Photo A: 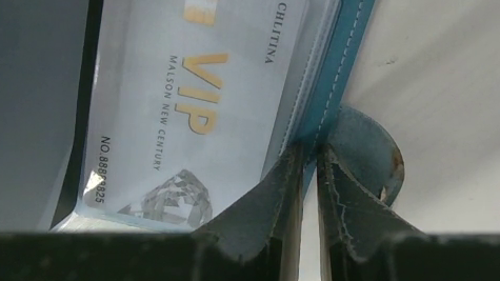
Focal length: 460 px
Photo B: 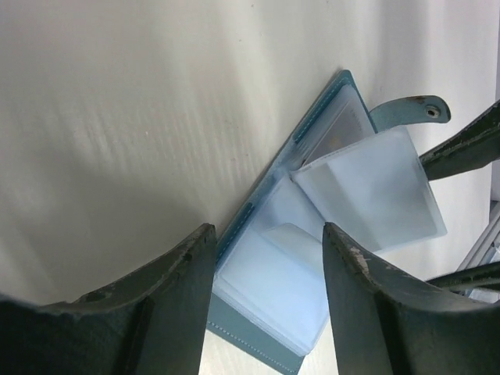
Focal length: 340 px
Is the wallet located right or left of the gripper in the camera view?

right

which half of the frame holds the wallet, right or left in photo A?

left

